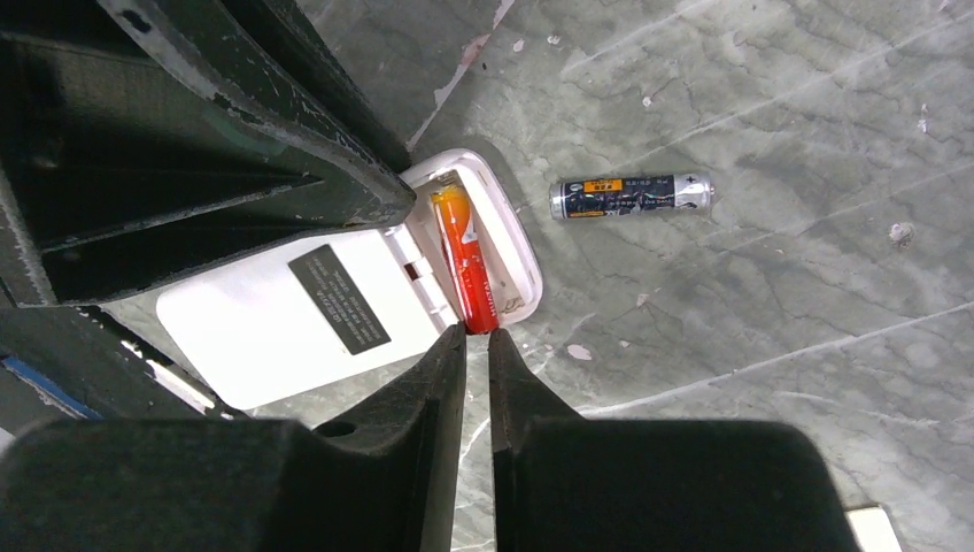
The fingertips would draw even with the remote control at 264,334 after a forward move of 1.4 centimetres.
Measured left/right from the fingertips, the remote control at 264,334 sits 7.6 centimetres to the left.
